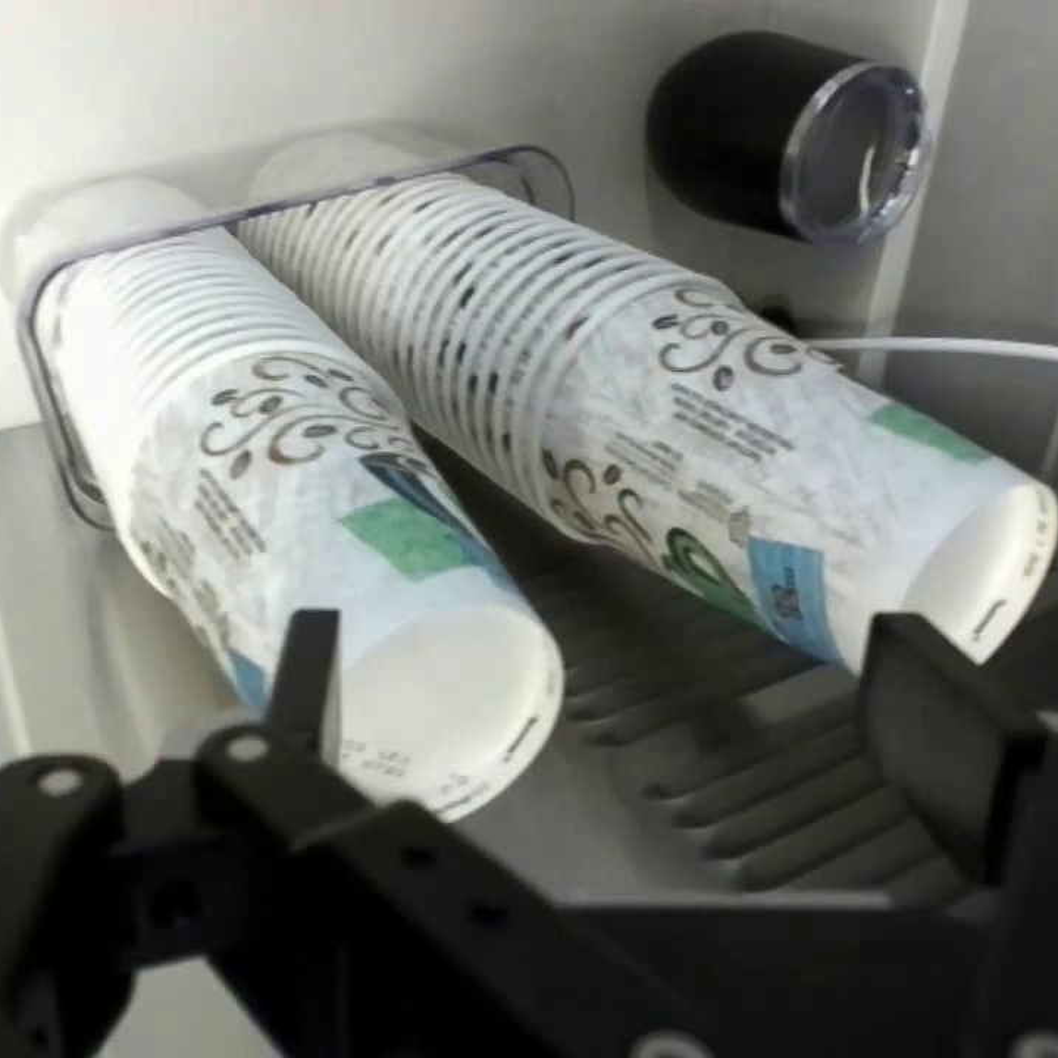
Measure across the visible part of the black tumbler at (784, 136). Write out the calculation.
True span ≈ 13.0 cm
Opposite edges: (648, 102), (919, 170)
Span in the image = √((919 − 648)² + (170 − 102)²) = 279 px
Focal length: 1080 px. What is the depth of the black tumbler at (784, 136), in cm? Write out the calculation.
Distance = focal length × true span / span in the image = 1080 × 13.0 / 279 = 50.3 cm
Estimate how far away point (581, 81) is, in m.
0.519
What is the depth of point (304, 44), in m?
0.449
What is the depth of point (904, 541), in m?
0.236
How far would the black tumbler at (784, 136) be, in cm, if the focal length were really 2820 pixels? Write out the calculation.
Distance = focal length × true span / span in the image = 2820 × 13.0 / 279 = 131.4 cm
